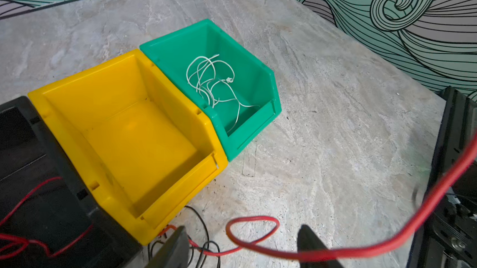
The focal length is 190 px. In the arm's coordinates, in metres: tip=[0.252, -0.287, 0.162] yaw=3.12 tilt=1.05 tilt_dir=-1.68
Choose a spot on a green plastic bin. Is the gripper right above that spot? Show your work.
Green plastic bin: at (271, 108)
Going straight down, the gripper lands at: (219, 247)
Error right in the image ≈ 0.066 m
Error up in the image ≈ 0.169 m
Image right, in the arm's axes = (cos(yaw), sin(yaw)) = (cos(3.12), sin(3.12)) = (-1.000, 0.022)
Image up, in the arm's axes = (-sin(yaw), cos(yaw)) = (-0.022, -1.000)
Move = error right × image right + error up × image up = 0.066 × (-1.000, 0.022) + 0.169 × (-0.022, -1.000) = (-0.070, -0.168) m
New position = tip + move = (0.252, -0.287) + (-0.070, -0.168) = (0.182, -0.455) m
Length of the move = √((-0.070)² + (-0.168)²) = 0.182 m
Lined up (within 0.02 m)? 0.182 ≥ 0.02, so no
